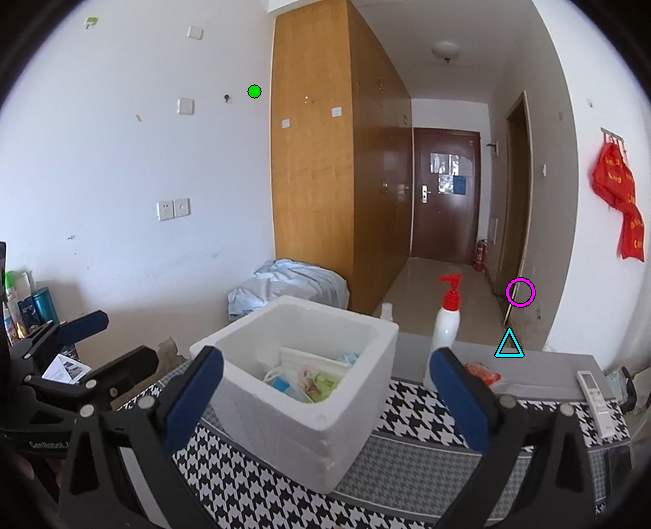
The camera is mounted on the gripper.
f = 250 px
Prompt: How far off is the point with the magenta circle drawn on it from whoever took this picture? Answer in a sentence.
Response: From the lens, the point with the magenta circle drawn on it is about 1.56 m away.

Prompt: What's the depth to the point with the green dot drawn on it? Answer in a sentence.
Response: The point with the green dot drawn on it sits 1.23 m from the camera.

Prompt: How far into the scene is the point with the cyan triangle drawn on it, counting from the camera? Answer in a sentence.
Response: From where the picture was taken, the point with the cyan triangle drawn on it is about 1.57 m away.

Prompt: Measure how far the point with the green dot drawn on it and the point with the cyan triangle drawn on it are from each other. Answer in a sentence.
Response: The straight-line distance between the point with the green dot drawn on it and the point with the cyan triangle drawn on it is 2.61 m.

